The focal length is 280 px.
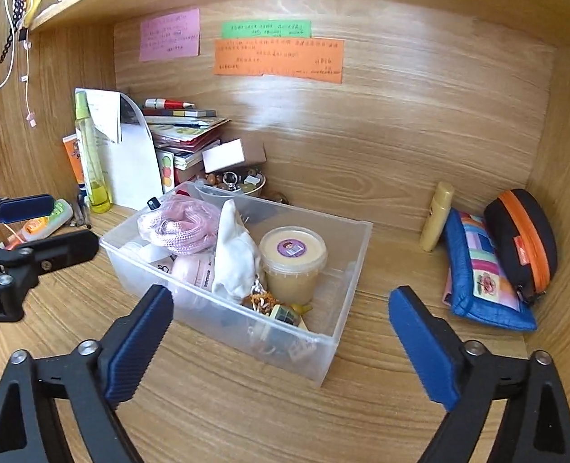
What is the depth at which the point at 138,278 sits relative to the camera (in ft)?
0.837

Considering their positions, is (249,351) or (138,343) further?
(249,351)

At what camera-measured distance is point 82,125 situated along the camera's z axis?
33.8 cm

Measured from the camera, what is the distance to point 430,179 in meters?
0.375

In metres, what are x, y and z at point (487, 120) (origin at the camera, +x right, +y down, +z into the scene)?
(0.287, -0.150, 0.295)

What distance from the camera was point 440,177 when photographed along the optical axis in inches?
14.46

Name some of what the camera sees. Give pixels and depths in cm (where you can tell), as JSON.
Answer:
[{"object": "white cloth", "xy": [233, 252], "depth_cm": 24.7}, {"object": "lidded yellow tub", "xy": [292, 252], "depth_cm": 27.3}, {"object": "small yellow tube", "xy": [435, 217], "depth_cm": 35.1}, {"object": "blue pouch", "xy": [483, 271], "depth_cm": 25.4}, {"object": "clear plastic bin", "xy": [348, 271]}, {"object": "black-and-orange case", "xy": [518, 238], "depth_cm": 23.2}]

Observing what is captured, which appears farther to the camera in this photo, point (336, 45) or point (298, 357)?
point (336, 45)

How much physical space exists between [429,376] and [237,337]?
18.7cm

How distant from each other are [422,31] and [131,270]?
0.455 metres

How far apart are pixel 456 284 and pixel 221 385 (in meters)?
0.257

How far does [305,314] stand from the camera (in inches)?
11.42

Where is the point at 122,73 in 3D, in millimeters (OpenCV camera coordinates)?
(-341, -326, 444)

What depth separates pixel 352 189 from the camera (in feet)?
1.405

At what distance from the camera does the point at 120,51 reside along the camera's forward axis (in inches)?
16.37

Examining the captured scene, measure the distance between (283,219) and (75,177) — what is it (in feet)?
1.443

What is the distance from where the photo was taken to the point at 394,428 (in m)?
0.183

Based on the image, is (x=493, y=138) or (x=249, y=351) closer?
(x=249, y=351)
